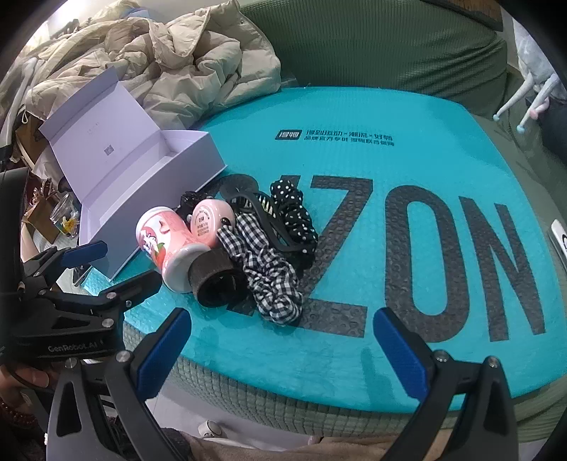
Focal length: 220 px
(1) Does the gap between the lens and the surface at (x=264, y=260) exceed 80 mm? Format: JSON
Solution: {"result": true}
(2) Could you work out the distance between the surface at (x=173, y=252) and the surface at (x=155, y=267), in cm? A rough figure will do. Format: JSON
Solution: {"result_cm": 8}
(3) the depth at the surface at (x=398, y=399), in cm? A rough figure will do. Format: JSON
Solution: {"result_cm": 11}
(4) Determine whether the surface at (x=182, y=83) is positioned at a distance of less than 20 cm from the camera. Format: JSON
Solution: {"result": false}
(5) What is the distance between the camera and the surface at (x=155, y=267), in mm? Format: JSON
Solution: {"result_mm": 215}
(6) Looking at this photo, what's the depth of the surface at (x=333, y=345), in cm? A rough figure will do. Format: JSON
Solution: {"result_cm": 14}
